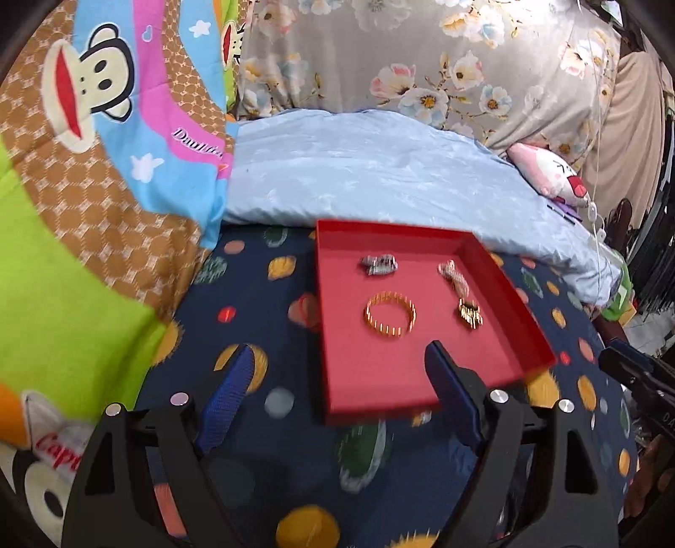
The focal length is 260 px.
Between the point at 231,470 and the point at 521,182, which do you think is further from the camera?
the point at 521,182

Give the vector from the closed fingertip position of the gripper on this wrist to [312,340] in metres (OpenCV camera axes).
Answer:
(-0.025, 0.031, 0.118)

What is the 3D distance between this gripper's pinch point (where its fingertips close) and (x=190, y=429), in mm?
85

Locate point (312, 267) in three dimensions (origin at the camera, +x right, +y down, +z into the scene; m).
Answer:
(-0.032, -0.008, 0.328)

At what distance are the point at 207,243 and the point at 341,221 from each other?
191 mm

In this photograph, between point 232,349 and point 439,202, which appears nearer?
point 232,349

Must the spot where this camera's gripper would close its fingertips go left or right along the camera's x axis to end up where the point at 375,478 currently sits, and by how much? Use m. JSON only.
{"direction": "right", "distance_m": 0.030}

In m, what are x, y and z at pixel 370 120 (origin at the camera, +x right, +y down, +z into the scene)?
(0.130, -0.616, 0.910)

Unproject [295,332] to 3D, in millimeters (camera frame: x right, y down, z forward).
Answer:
(-43, 59, 253)

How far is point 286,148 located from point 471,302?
521 mm

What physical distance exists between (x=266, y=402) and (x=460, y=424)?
17.0 centimetres

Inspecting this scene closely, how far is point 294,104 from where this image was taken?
916mm

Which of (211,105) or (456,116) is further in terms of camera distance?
(456,116)

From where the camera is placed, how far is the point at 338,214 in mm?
366

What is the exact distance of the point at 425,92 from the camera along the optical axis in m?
0.848

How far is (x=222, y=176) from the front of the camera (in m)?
0.378

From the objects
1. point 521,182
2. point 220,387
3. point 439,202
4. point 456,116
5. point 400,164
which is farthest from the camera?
point 456,116

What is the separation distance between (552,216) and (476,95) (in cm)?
62.7

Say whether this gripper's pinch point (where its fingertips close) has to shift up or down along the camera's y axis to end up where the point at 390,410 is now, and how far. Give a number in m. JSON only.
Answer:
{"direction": "down", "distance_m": 0.063}

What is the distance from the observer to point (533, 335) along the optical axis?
228 millimetres

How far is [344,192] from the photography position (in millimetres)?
416

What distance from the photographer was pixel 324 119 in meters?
0.849

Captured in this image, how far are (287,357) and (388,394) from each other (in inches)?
3.90

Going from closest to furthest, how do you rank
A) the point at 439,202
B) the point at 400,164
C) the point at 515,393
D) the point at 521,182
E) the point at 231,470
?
the point at 231,470 → the point at 515,393 → the point at 439,202 → the point at 400,164 → the point at 521,182

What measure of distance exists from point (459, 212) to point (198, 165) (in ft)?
1.526

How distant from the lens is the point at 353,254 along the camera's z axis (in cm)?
35.2

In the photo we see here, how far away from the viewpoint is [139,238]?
238 mm
